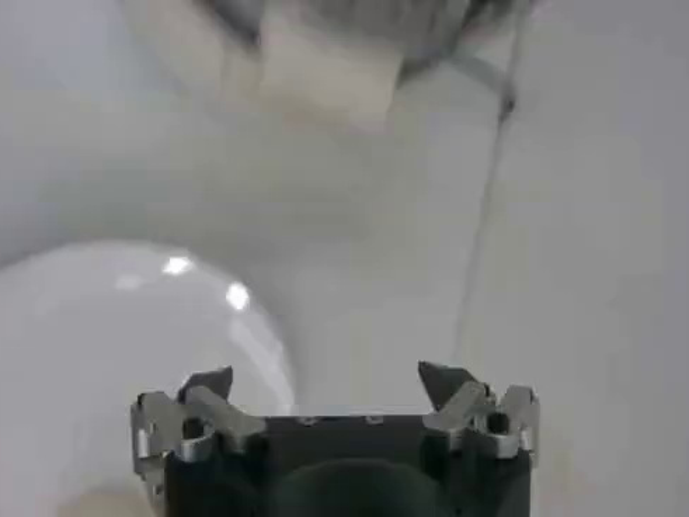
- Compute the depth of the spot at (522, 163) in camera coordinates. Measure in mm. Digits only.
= 539
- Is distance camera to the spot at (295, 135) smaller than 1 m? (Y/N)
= Y
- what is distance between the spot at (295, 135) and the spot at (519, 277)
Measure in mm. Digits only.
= 280
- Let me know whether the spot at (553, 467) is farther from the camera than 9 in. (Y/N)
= Y
